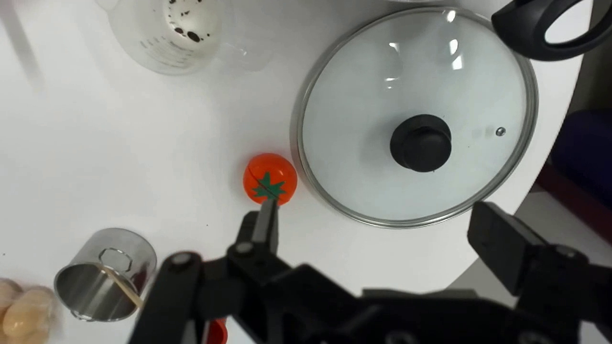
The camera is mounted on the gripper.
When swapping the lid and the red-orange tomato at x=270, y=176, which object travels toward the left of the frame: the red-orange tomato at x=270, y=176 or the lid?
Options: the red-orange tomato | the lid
the lid
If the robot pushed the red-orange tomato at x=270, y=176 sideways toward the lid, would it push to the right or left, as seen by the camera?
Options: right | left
right
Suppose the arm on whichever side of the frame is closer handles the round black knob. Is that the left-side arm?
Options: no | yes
no
